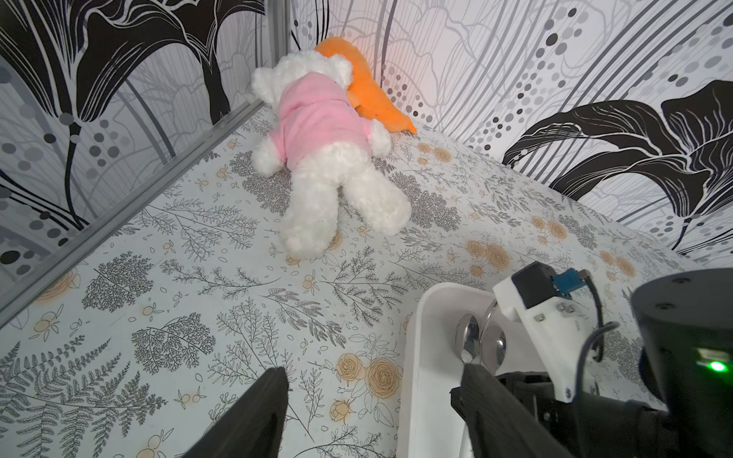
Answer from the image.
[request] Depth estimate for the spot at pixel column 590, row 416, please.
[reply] approx. 15.7 cm
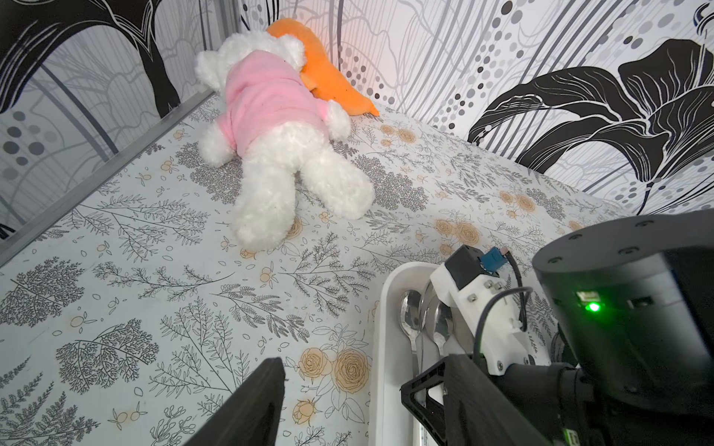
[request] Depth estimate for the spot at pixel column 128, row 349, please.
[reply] approx. 23.0 cm
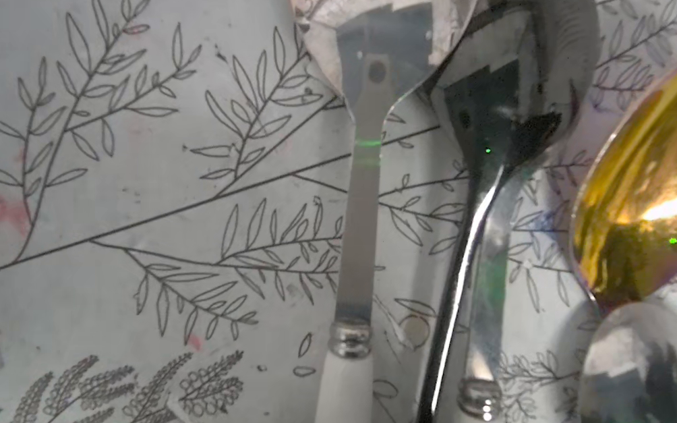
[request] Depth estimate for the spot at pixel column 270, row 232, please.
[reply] approx. 9.7 cm
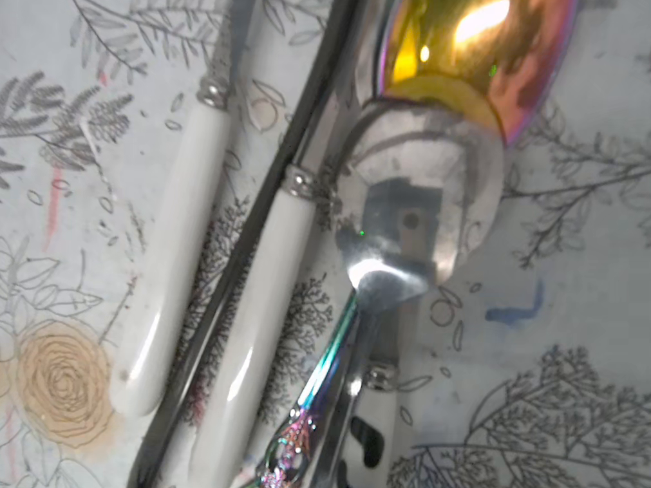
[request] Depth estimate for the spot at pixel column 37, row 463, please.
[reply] approx. 13.9 cm
